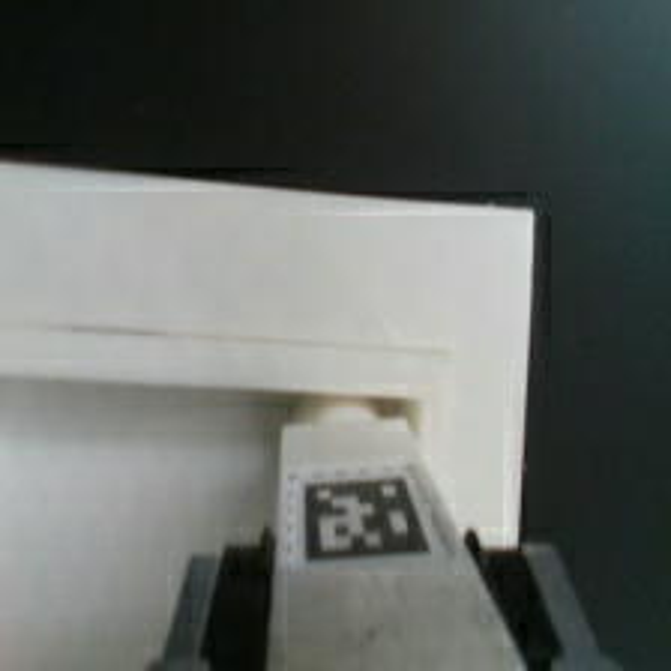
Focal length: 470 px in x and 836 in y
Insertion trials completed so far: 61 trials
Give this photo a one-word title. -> Corner
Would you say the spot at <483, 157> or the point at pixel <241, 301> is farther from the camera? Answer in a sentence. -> The spot at <483, 157> is deeper.
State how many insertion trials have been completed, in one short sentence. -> So far, 61 trials have been completed.
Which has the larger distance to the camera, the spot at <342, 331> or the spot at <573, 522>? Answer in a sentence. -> I'd go with the spot at <573, 522>.
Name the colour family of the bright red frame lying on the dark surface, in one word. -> White
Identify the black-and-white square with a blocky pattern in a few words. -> A printed fiducial marker
